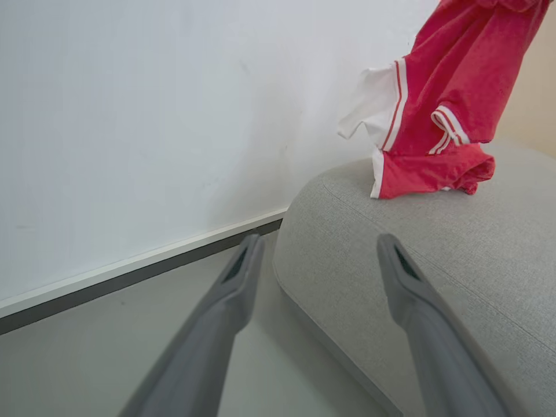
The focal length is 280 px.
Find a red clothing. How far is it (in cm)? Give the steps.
Pixel: (441, 98)
Edge pixels: (375, 69), (502, 112)
Apparent span = sqrt((502 - 375)^2 + (112 - 69)^2) = 134 px
True span: about 17.1 cm
Depth = focal length * true span / apparent span = 280 * 17.1 / 134 = 35.7 cm
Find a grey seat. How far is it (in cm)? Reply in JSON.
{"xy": [493, 278], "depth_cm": 34.7}
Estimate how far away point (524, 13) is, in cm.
30.0
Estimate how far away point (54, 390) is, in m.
0.406
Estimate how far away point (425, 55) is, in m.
0.359
